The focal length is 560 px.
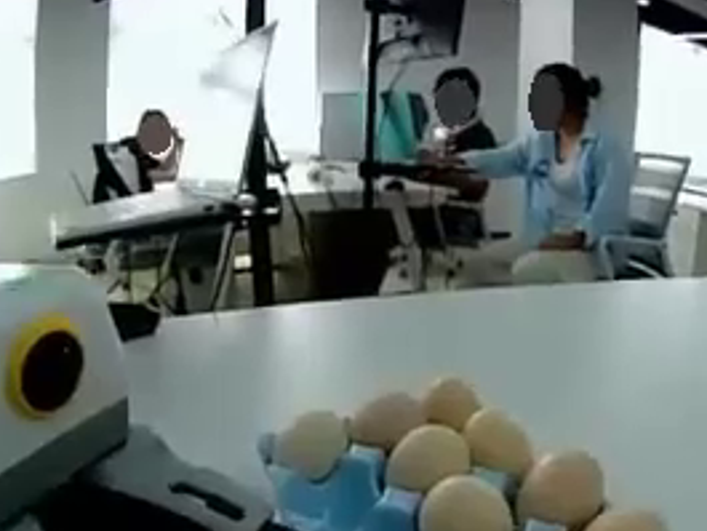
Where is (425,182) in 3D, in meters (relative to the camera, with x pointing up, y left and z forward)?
(0.351, -0.296, 2.334)

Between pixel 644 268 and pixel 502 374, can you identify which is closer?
pixel 502 374

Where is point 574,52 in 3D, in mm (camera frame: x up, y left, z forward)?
(1726, -1661, 3930)

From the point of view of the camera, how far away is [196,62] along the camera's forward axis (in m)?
4.276

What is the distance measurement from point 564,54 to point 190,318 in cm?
418.1

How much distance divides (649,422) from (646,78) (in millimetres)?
5918

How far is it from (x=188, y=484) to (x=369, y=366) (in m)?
0.337

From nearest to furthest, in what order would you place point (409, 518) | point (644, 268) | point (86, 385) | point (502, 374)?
point (86, 385) → point (409, 518) → point (502, 374) → point (644, 268)

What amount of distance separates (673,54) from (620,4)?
1.779 metres

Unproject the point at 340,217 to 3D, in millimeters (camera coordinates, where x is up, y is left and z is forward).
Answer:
(208, 58, 2419)

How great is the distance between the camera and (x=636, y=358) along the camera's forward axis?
0.518 metres

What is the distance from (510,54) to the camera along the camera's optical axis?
4829 millimetres

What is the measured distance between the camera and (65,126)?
404.1cm

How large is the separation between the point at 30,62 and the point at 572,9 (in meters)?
4.245

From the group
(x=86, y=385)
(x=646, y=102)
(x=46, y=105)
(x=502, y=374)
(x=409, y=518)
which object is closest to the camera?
(x=86, y=385)

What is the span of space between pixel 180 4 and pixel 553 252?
3753mm

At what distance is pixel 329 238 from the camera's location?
8.091 ft

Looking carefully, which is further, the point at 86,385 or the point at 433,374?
the point at 433,374

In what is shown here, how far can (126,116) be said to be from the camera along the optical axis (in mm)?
4186

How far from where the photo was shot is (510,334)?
0.587m

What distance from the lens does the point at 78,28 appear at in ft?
12.926

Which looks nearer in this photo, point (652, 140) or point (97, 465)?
point (97, 465)

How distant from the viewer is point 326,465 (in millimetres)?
282
